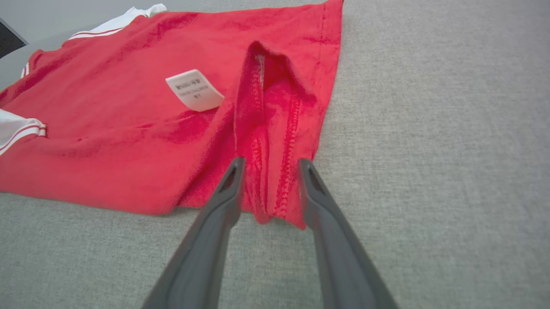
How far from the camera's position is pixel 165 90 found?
18.9cm

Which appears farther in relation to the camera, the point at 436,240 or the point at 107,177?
the point at 107,177

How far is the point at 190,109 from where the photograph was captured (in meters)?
0.161

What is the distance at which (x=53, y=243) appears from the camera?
0.142m

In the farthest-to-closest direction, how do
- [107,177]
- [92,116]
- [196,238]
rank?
[92,116], [107,177], [196,238]

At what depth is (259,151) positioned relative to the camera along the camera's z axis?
0.132 meters

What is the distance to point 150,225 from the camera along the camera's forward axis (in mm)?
136

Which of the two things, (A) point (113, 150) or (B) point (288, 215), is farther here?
(A) point (113, 150)

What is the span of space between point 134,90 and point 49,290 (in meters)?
0.169

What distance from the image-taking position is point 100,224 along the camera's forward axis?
0.467 ft

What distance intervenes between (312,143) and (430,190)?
0.072 metres

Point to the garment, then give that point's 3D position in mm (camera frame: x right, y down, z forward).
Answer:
(128,107), at (-133, -41, 189)

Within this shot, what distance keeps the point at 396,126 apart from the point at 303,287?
11.4cm

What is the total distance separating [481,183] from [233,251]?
14.6cm

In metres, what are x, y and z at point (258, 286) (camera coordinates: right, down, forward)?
(-0.008, 0.072, 0.110)

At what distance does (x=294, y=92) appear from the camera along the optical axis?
0.145 metres

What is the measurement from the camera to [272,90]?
145 millimetres

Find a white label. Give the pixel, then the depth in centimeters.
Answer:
(194, 89), 13.0 centimeters

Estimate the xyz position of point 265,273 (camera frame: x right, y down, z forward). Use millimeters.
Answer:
(-5, 66, 112)
